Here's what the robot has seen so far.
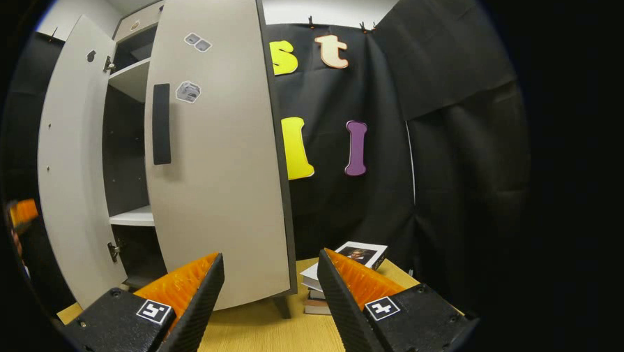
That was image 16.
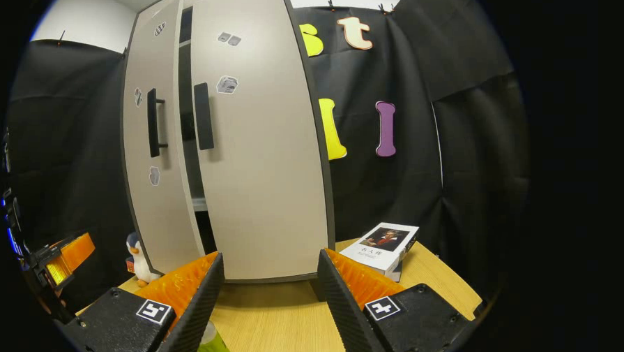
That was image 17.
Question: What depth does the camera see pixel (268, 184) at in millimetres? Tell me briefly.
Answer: It's 401 millimeters away.

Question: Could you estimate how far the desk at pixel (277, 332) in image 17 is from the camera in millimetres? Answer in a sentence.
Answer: The desk at pixel (277, 332) in image 17 sits about 388 millimeters away.

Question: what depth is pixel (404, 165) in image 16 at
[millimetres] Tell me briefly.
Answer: The camera is 1183 millimeters from pixel (404, 165) in image 16.

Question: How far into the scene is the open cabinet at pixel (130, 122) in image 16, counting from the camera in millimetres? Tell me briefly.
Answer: About 586 millimeters from the camera.

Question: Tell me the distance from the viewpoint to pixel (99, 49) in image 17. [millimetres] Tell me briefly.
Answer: 571 millimeters from the camera.

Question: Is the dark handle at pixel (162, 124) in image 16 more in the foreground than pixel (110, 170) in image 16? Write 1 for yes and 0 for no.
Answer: 1

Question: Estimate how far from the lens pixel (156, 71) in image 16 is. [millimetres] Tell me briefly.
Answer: Its depth is about 295 millimeters.

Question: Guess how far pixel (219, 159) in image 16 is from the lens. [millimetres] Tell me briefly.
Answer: Its depth is about 354 millimeters.

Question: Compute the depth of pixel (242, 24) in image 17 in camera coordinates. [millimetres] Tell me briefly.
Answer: About 366 millimeters from the camera.

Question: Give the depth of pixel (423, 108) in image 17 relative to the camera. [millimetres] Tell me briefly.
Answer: Roughly 1079 millimeters from the viewpoint.

